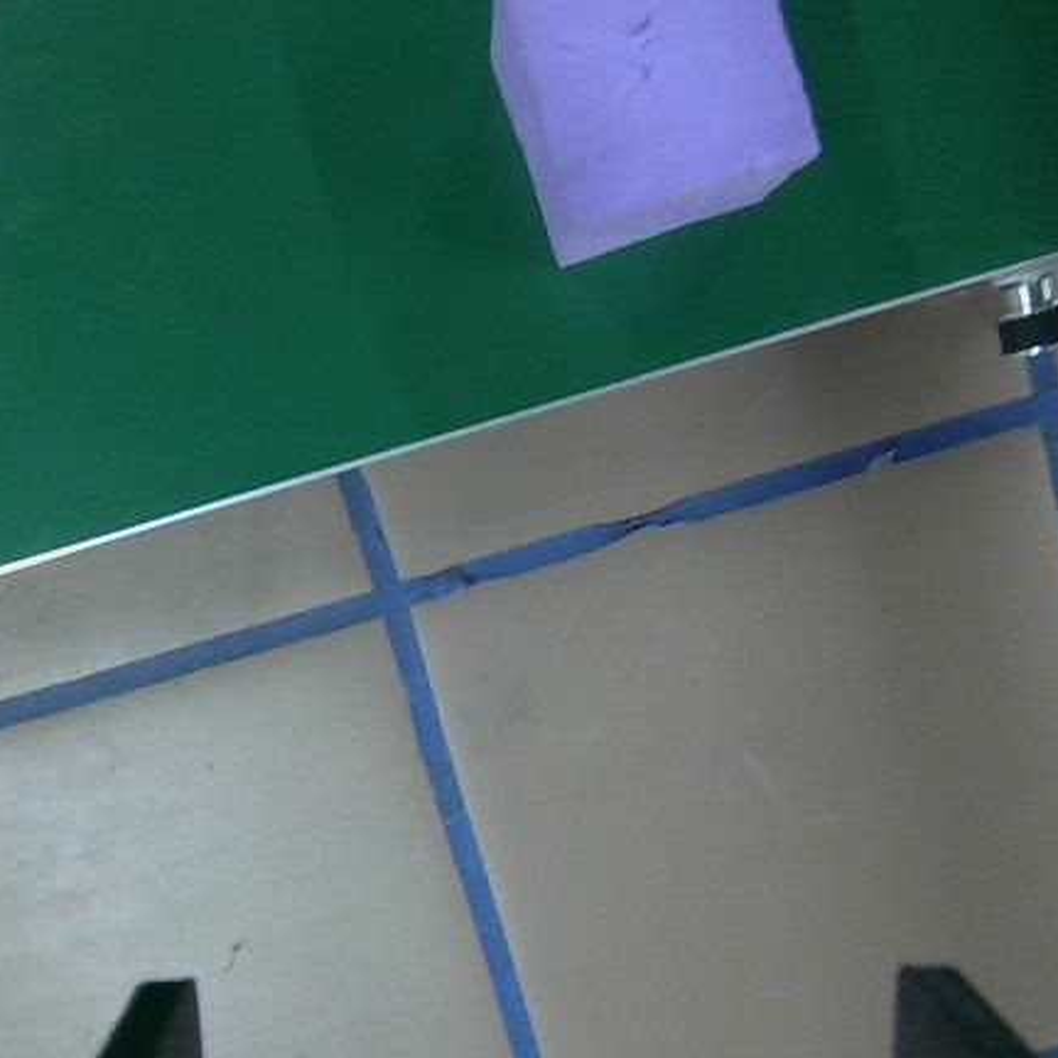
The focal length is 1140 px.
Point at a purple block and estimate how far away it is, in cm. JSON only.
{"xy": [656, 111], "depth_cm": 28.4}
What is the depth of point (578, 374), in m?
0.328
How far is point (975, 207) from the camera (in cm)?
32.0
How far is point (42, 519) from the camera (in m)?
0.338
